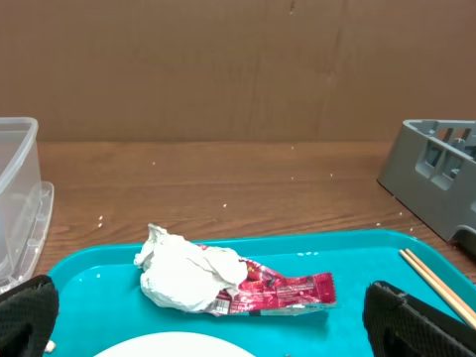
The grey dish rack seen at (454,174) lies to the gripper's right.
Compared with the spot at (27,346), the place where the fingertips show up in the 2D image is higher.
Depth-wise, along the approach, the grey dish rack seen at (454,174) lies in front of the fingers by 299 mm.
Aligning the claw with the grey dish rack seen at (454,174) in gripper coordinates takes 309 mm right and 100 mm down.
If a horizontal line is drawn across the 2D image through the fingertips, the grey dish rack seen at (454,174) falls above it.
